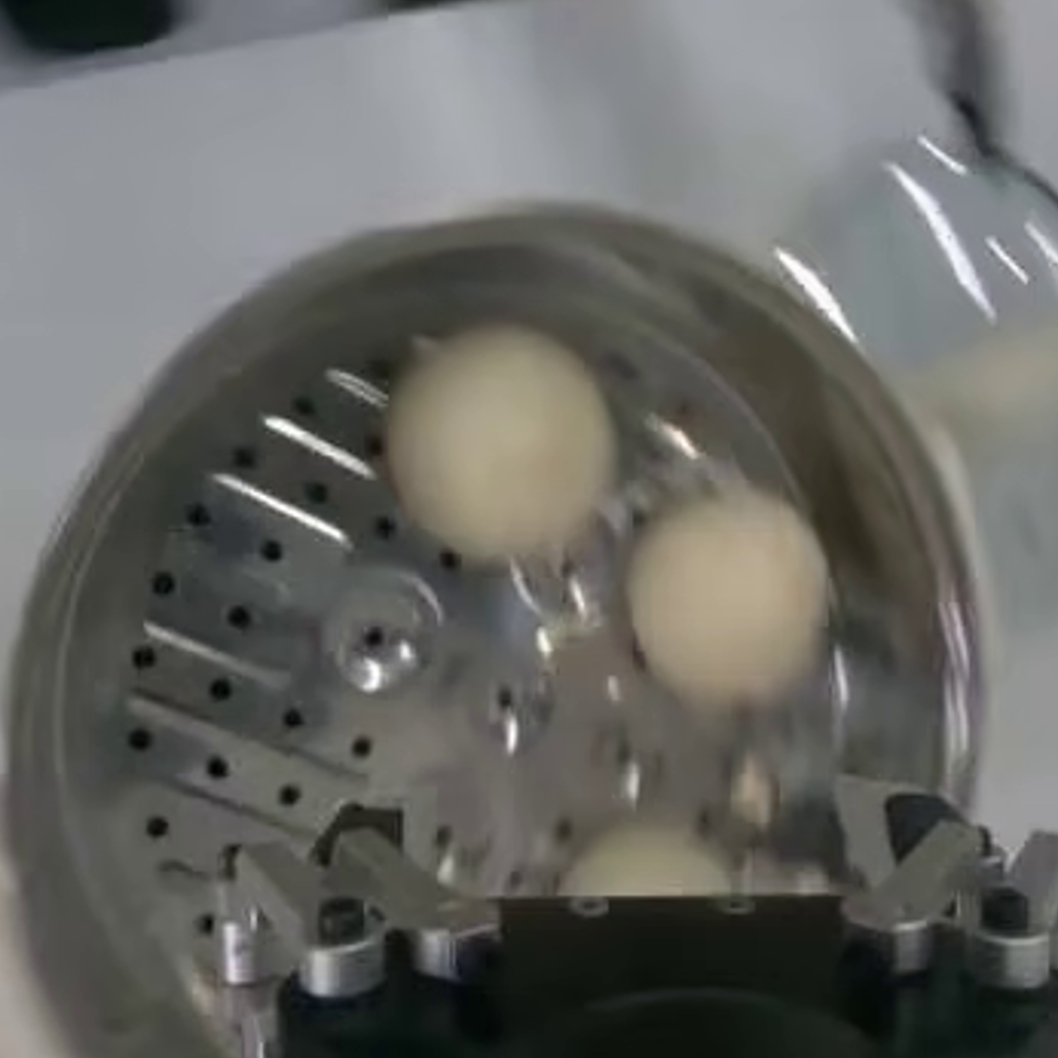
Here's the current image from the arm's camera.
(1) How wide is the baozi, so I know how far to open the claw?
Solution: 7.3 cm
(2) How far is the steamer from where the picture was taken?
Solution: 31.2 cm
